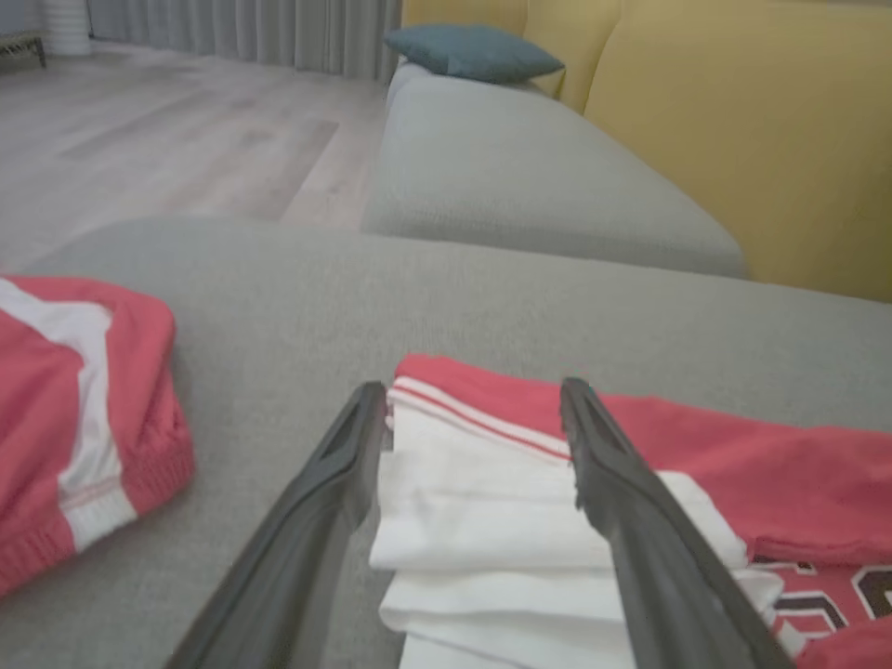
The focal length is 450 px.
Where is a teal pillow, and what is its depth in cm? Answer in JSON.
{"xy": [472, 52], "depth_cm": 144.0}
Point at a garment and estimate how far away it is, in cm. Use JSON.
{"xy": [34, 444], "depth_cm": 15.0}
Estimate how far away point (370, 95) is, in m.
2.751
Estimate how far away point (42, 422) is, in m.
0.158
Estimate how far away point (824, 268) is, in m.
0.619
